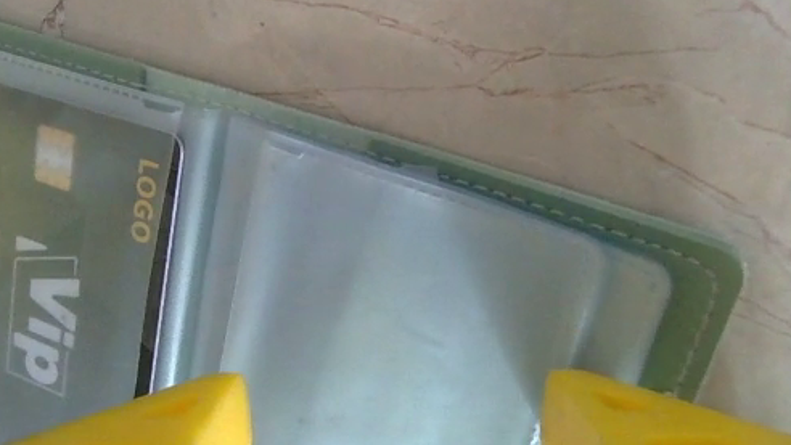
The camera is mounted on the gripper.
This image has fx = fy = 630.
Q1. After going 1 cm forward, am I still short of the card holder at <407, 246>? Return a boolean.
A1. true

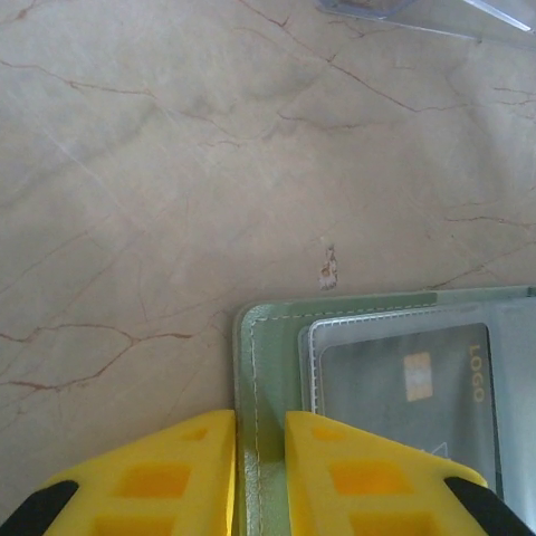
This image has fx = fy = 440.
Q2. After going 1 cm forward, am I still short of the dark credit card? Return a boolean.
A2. true

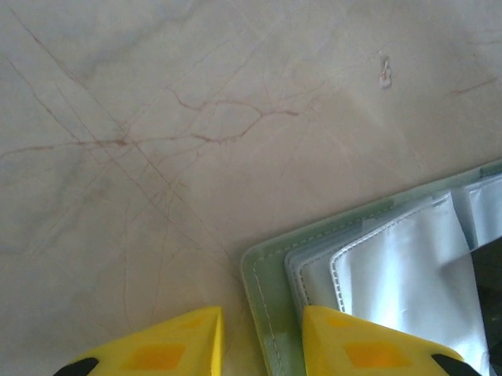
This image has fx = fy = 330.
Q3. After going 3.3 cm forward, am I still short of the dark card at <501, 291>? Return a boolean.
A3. false

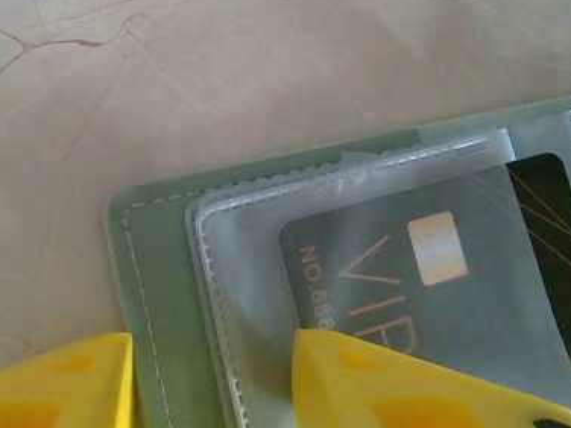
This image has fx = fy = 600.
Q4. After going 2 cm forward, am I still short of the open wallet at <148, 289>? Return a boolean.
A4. false

